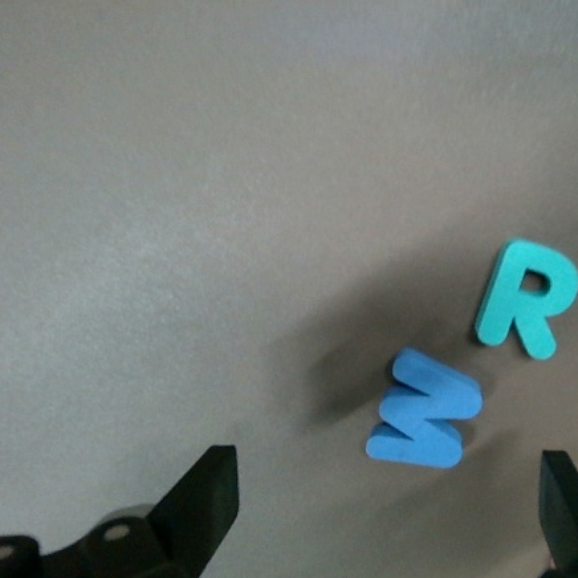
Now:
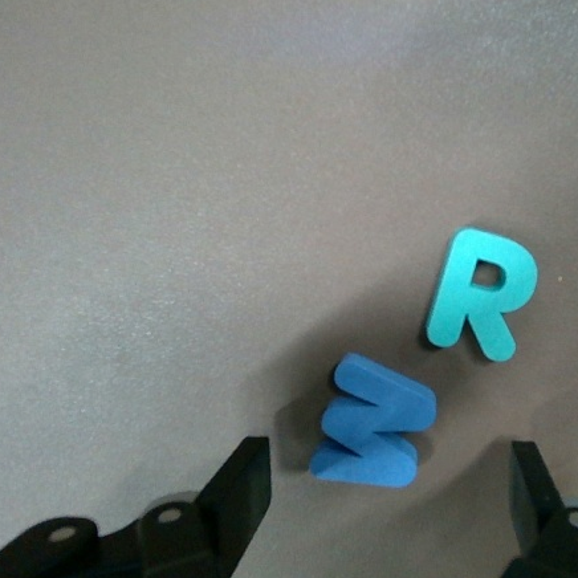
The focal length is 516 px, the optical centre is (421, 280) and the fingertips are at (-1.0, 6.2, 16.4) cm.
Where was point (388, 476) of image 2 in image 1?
[436, 458]
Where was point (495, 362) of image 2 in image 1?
[537, 360]
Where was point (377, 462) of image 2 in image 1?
[426, 445]
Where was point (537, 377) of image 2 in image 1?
[574, 373]
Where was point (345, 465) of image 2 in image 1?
[398, 447]
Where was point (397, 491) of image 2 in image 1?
[443, 471]
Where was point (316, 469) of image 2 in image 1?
[371, 450]
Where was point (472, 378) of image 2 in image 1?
[515, 372]
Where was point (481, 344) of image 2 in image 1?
[526, 343]
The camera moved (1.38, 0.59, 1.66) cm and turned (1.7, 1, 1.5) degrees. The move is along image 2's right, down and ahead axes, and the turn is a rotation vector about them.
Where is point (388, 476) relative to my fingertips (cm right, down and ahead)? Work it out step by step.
Match in image 1: (436, 458)
Lens distortion: small
Corrected for the turn = (436, 458) rotated by (-1.7, -1, -1.5) degrees = (432, 475)
Shift in x = 432 - 388 = 44 px
Pixels from centre = 432 - 421 = 11 px
Depth = (focal length * move right - pixels from centre * move ahead) / shift = (516 * 1.38 - 11 * 1.66) / 44 = (712.08 - 18.26) / 44 = 693.82 / 44 = 15.8 cm
Right of the camera = (x - centre x) * depth / focal length = (388 - 421) * 15.8 / 516 = -1.0 cm
Down from the camera = (y - centre y) * depth / focal length = (476 - 280) * 15.8 / 516 = 6.0 cm
Offset = (right, down, depth) - fingertips = (-1.0, 6.0, 15.8) - (-1.0, 6.2, 16.4) = (0.0, -0.2, -0.6) cm
Is that point where the fingertips would close? yes
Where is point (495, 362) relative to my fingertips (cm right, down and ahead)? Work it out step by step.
Match in image 1: (537, 360)
Lens distortion: small
Corrected for the turn = (537, 360) rotated by (-1.7, -1, -1.5) degrees = (530, 372)
Shift in x = 530 - 495 = 35 px
Pixels from centre = 530 - 421 = 109 px
Depth = (focal length * move right - pixels from centre * move ahead) / shift = (516 * 1.38 - 109 * 1.66) / 35 = (712.08 - 180.94) / 35 = 531.14 / 35 = 15.2 cm
Right of the camera = (x - centre x) * depth / focal length = (495 - 421) * 15.2 / 516 = 2.2 cm
Down from the camera = (y - centre y) * depth / focal length = (362 - 280) * 15.2 / 516 = 2.4 cm
Offset = (right, down, depth) - fingertips = (2.2, 2.4, 15.2) - (-1.0, 6.2, 16.4) = (3.2, -3.8, -1.2) cm
Is that point where the fingertips would close? no
